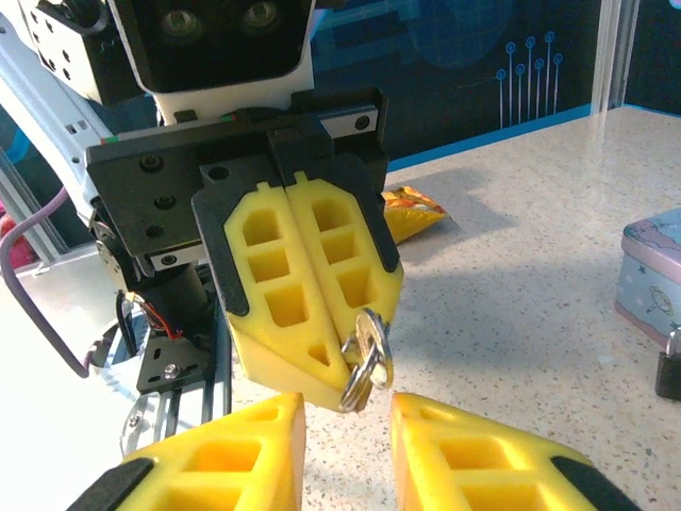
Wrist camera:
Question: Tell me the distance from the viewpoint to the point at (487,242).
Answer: approximately 46.1 centimetres

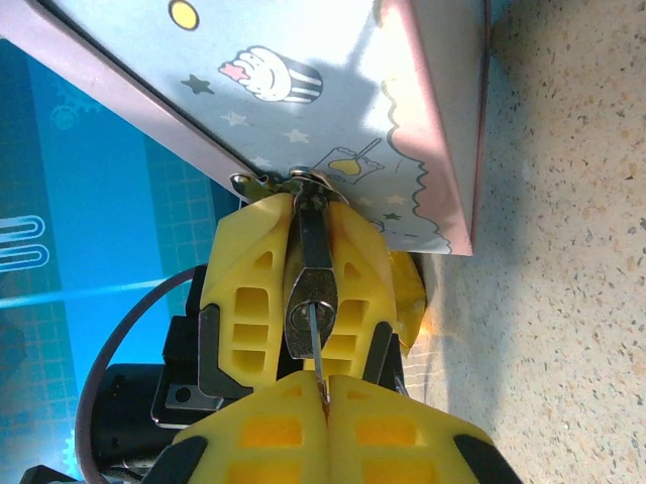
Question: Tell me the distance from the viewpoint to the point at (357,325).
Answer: approximately 12.1 centimetres

